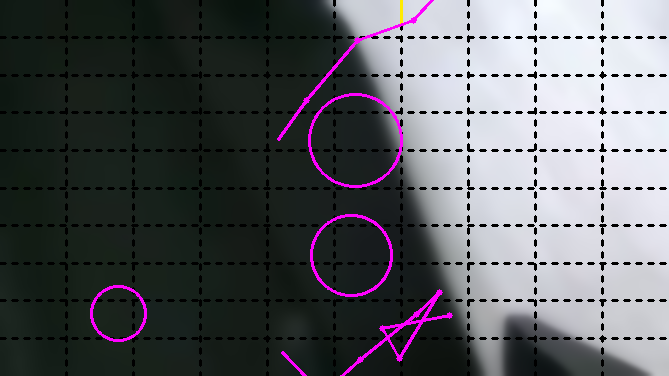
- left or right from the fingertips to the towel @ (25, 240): Left.
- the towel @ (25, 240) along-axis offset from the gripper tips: 8.2 centimeters.
